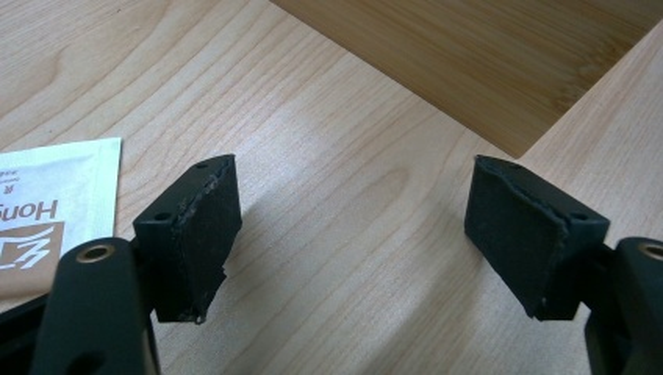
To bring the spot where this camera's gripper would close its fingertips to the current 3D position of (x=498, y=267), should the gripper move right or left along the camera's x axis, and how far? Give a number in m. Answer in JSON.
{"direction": "right", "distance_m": 0.030}

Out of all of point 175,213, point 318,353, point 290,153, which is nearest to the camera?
point 175,213

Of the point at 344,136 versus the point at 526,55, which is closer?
the point at 526,55

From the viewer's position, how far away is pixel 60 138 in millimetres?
114

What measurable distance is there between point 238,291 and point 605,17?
0.108 metres

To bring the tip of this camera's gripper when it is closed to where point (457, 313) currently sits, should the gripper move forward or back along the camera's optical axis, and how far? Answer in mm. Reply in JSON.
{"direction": "back", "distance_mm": 21}

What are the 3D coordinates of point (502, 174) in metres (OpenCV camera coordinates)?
(0.040, -0.003, 0.079)

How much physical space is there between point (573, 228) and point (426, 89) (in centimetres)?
7.3

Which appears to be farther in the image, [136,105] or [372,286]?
[136,105]

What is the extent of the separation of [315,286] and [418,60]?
0.262ft

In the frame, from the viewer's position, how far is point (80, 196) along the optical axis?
10.4 centimetres

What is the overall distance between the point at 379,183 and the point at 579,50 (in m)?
0.060

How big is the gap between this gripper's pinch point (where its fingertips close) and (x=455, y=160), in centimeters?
3.5

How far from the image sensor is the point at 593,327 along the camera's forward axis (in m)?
0.061

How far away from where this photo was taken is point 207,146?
0.114 m

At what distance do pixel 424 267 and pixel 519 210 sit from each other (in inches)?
1.32

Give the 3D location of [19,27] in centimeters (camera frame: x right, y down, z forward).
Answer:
(-12.5, -6.5, 13.6)

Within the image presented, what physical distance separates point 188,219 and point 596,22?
94 millimetres

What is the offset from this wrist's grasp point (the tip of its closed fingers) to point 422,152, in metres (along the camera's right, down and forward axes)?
(0.021, -0.018, 0.001)

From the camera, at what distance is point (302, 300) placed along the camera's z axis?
3.64 inches

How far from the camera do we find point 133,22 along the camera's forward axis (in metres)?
0.139

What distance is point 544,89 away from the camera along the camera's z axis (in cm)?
9.0

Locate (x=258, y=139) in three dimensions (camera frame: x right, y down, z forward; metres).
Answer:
(-0.024, -0.016, 0.115)

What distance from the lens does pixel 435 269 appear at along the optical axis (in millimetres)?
97

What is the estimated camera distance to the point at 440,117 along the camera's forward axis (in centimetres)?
12.0

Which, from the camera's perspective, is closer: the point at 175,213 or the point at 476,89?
the point at 175,213

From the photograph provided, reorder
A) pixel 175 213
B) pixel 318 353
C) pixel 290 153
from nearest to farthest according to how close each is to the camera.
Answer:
pixel 175 213 → pixel 318 353 → pixel 290 153
